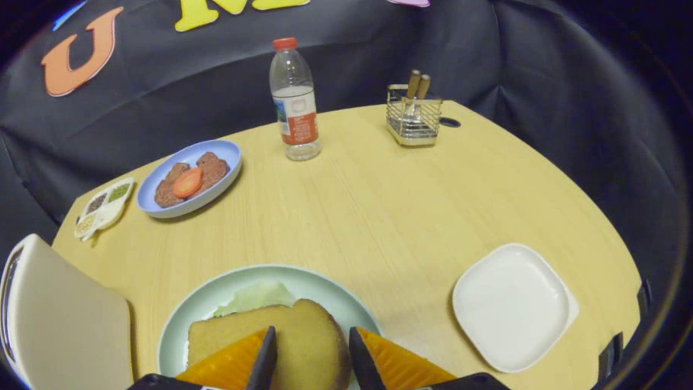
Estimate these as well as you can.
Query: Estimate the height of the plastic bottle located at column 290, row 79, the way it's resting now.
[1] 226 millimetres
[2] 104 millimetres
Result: 1
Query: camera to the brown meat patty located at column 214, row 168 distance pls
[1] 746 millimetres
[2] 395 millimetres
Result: 2
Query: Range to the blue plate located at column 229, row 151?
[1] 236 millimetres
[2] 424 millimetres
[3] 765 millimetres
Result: 2
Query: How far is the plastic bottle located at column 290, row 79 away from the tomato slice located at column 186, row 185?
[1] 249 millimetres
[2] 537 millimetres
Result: 1
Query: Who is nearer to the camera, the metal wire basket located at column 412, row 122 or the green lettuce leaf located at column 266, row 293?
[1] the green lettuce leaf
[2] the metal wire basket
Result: 1
